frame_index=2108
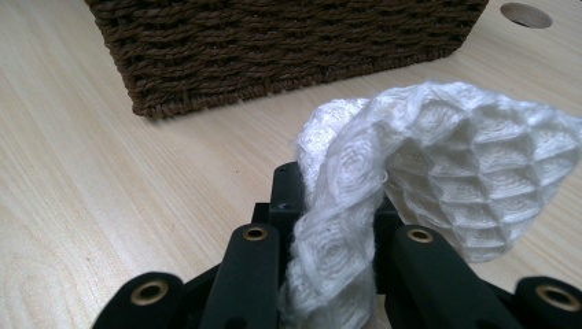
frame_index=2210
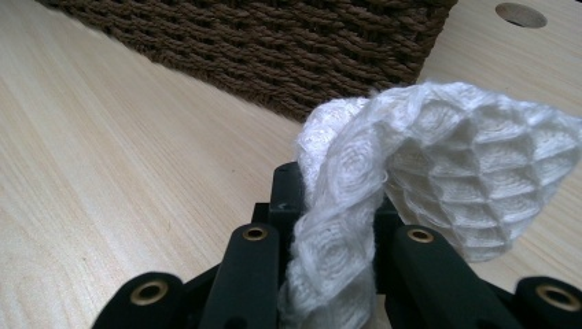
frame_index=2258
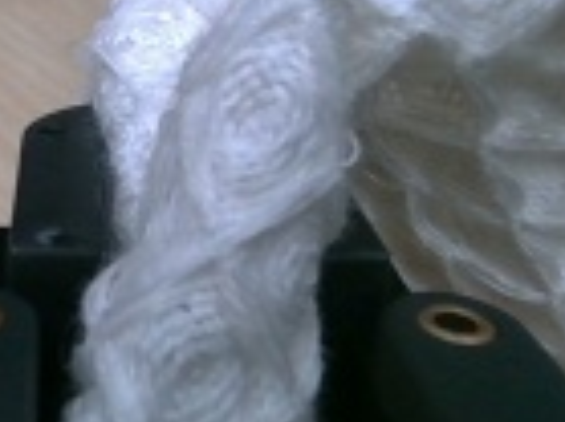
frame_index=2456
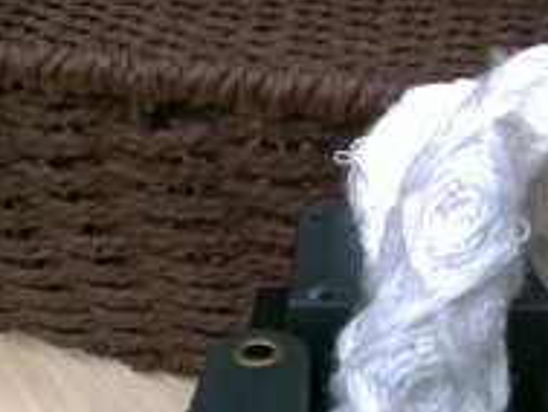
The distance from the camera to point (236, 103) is 0.121 meters.
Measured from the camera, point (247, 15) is 0.343 meters away.
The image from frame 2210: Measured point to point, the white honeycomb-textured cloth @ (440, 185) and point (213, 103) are 0.164 meters apart.
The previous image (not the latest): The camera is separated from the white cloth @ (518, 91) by 0.088 meters.
